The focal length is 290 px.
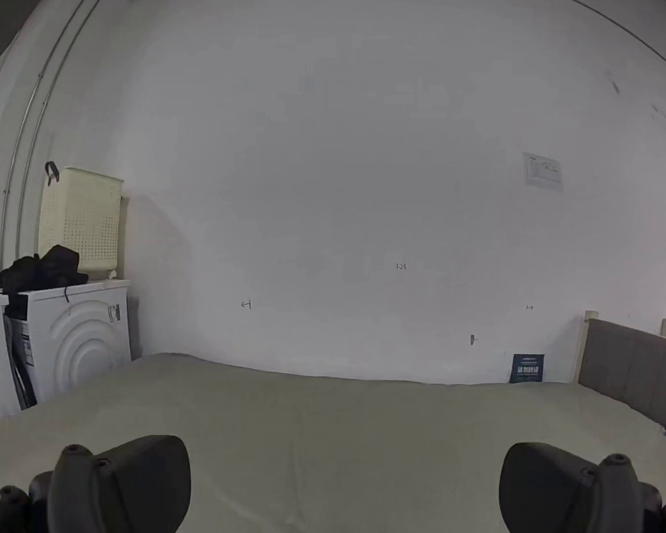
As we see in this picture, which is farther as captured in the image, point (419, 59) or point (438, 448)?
point (419, 59)

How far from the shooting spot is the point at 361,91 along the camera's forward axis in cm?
117.9

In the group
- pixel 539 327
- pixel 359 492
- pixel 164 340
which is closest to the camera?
pixel 359 492

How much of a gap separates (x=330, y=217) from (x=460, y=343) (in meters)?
0.761

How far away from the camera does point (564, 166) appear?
3.575ft

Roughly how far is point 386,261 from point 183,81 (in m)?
1.427

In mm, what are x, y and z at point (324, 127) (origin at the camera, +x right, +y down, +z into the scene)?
(-41, -605, 1191)

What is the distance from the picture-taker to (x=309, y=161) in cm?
119.7

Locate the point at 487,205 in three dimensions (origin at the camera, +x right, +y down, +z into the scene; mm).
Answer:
(654, -279, 1129)

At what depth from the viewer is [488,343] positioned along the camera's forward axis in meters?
1.114

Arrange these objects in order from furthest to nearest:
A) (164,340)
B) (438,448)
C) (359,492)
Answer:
(164,340) > (438,448) > (359,492)

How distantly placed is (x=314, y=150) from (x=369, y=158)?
9.26 inches

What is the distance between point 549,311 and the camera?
1.085 meters

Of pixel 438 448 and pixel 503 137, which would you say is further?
pixel 503 137

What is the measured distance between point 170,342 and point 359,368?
3.015ft

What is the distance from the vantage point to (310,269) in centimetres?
119.1

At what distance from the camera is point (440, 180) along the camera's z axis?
3.768 feet

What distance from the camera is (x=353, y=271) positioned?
1.174 meters

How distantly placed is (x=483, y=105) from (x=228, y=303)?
1.483 meters

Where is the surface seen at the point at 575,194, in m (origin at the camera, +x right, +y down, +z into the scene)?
(1.166, -0.403, 1.081)

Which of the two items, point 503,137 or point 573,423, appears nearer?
point 573,423

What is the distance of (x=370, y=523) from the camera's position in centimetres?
35.8

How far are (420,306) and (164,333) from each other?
1.204m
